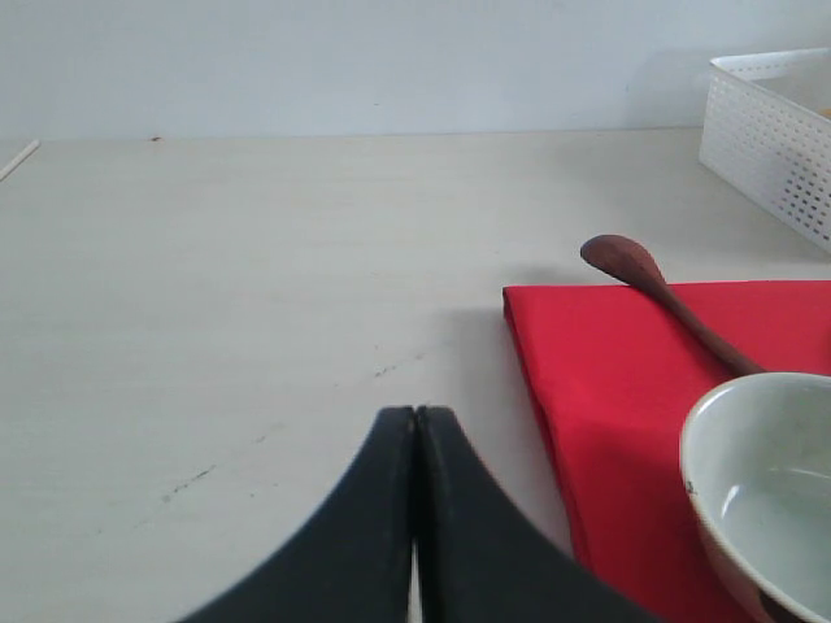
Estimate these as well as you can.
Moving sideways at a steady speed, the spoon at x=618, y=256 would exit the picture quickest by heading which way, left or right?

right

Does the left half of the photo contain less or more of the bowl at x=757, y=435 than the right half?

less

